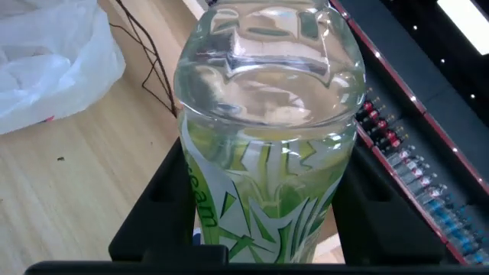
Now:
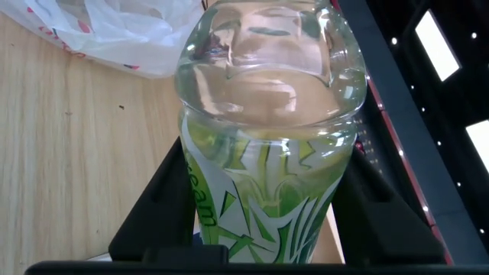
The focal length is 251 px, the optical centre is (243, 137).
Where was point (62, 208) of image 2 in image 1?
out of view
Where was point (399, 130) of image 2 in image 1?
[370, 32]
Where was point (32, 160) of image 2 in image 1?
out of view
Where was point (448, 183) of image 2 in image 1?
[429, 67]
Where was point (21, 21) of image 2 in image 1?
out of view
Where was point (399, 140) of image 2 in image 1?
[372, 43]
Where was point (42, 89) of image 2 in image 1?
out of view
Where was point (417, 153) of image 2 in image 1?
[393, 49]
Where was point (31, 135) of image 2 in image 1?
out of view
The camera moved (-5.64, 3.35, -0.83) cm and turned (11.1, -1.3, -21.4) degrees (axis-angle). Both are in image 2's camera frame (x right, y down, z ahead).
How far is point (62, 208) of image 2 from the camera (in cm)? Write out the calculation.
Match in image 1: out of view, so can't triangulate
Estimated depth ≈ 15.4 cm
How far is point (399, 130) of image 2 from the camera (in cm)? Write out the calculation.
Match in image 1: (370, 32)
Lens distortion: small
Without the rotation = (370, 32) rotated by (-11.1, 1.3, 21.4) degrees = (392, 135)
Shift in x = 392 − 399 = -7 px, too small to triangulate
Estimated depth ≈ 182.8 cm
